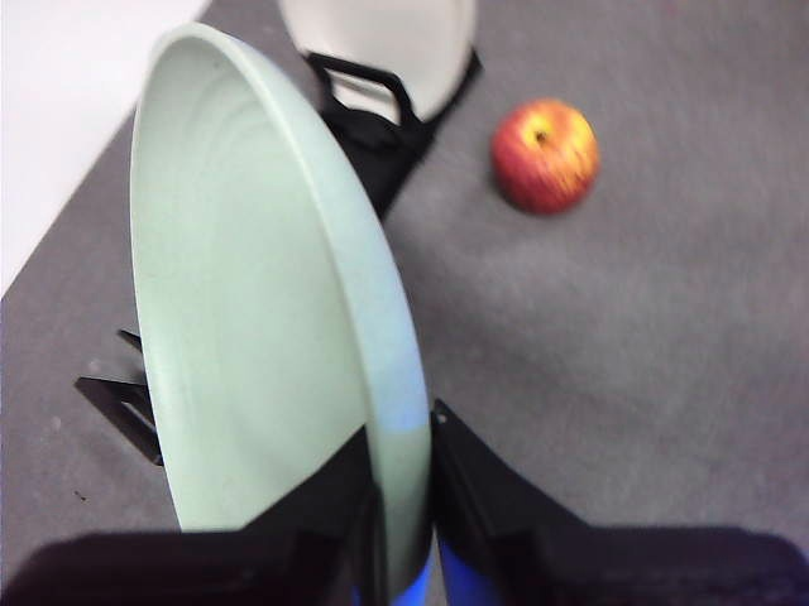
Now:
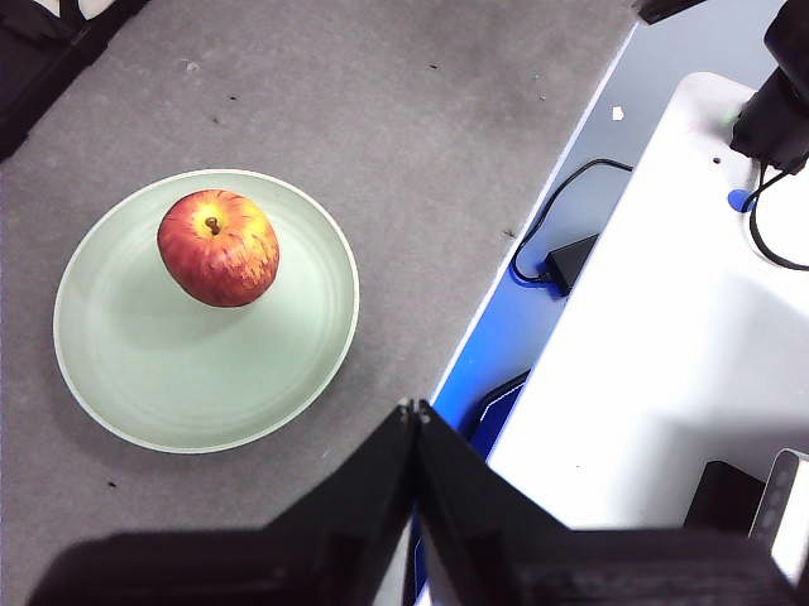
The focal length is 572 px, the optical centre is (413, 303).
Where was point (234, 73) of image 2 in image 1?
hidden
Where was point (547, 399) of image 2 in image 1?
out of view
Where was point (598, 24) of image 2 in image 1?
out of view
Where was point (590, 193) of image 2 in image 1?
out of view
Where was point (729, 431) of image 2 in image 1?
out of view
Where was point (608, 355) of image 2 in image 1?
out of view
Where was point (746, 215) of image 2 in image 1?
out of view
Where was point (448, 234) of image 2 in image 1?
out of view
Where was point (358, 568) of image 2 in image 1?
on the gripper
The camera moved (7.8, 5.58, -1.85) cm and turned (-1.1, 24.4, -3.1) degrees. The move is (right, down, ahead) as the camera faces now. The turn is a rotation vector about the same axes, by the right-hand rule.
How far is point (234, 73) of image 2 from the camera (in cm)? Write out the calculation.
Same point in image 1: hidden, so can't triangulate
Depth ≈ 48.1 cm
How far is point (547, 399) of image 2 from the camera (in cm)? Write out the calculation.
Same point in image 1: out of view, so can't triangulate
Depth ≈ 39.1 cm
